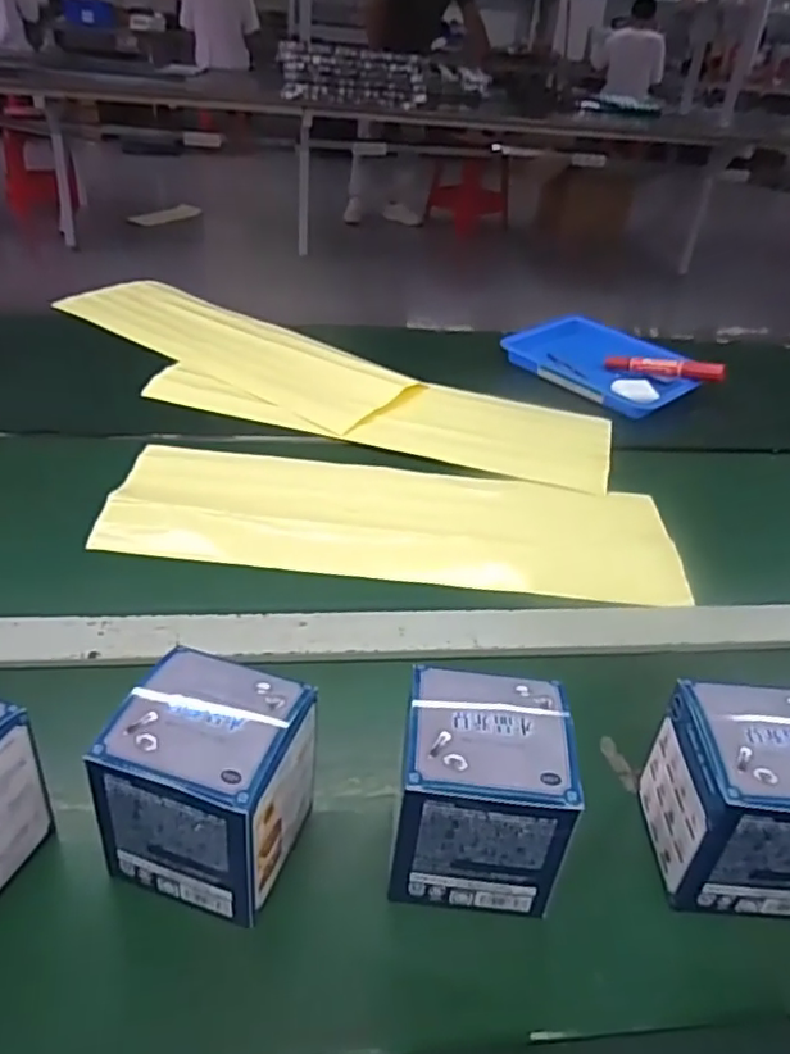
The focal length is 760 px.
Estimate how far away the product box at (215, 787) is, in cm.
37.8
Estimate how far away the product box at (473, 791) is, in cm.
39.0
